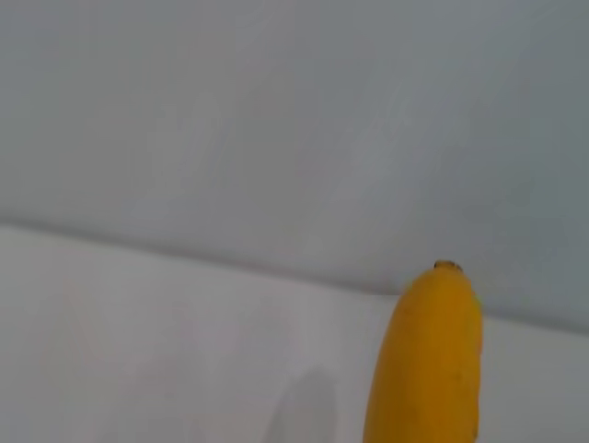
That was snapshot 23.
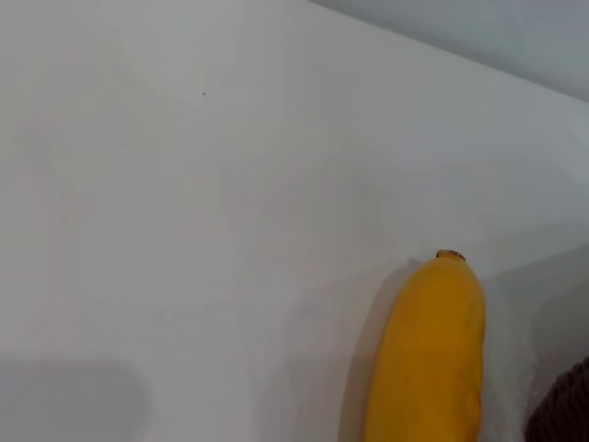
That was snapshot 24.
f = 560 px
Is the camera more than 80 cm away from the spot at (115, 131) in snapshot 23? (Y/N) N
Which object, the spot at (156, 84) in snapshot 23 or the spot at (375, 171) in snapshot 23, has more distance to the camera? That's the spot at (375, 171) in snapshot 23.
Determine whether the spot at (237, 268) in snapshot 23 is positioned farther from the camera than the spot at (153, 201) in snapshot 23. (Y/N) Y
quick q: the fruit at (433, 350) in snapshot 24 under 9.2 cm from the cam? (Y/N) N
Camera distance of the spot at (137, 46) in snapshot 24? I'd say 28.4 cm.
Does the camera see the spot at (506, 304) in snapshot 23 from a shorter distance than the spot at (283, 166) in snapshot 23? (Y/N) N
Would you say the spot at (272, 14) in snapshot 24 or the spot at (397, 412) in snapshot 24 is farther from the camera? The spot at (272, 14) in snapshot 24, by depth.
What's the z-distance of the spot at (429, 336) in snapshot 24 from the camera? Close to 22.2 cm.
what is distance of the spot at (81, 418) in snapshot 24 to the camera I'd say 18.3 cm.
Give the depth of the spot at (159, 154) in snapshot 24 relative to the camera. The depth is 25.5 cm.
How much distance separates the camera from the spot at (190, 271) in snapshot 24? 23.0 cm, roughly.
